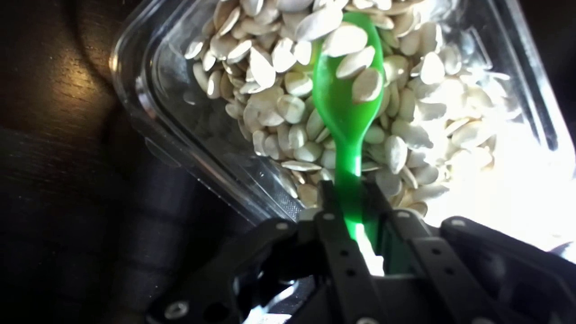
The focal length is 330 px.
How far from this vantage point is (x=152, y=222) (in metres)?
0.239

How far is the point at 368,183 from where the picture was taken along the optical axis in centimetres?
16.1

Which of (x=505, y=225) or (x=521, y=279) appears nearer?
(x=521, y=279)

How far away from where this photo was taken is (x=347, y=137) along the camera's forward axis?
146 millimetres

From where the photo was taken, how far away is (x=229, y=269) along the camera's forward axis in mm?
96

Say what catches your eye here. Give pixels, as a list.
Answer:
- clear tub [193,153]

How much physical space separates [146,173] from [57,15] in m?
0.099

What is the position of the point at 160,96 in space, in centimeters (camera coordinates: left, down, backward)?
(7.6, -4.0, -19.4)

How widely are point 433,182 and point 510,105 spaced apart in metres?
0.052

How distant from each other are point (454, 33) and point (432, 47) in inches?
0.39

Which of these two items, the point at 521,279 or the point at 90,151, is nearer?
the point at 521,279

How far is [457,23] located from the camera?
0.456 feet

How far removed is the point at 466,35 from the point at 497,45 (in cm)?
1.3

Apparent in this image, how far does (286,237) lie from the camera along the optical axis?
0.113m

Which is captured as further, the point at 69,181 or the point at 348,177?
the point at 69,181

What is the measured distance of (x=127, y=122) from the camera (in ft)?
0.659

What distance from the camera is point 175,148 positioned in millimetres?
213

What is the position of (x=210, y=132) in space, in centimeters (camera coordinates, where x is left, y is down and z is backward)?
(5.1, -2.0, -21.0)
